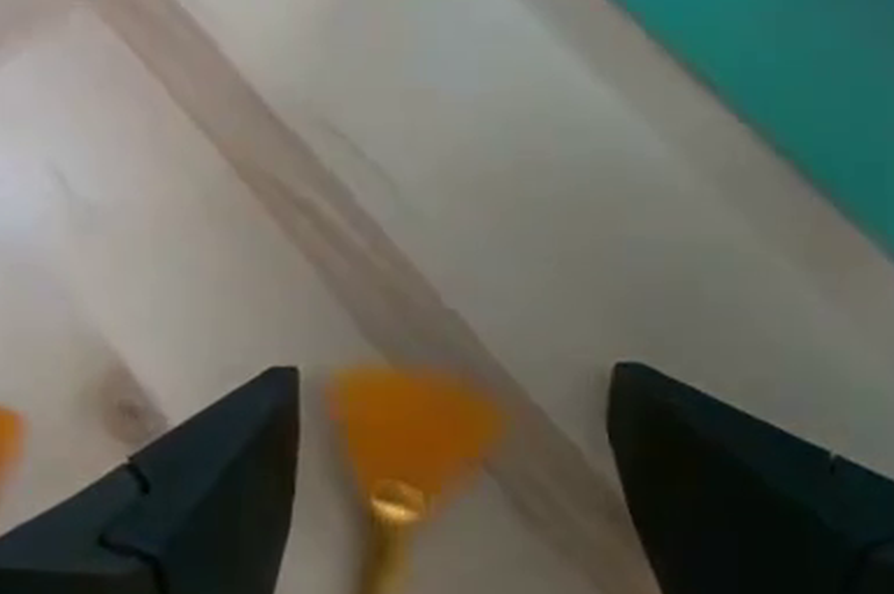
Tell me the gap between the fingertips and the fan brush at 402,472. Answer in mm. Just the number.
15
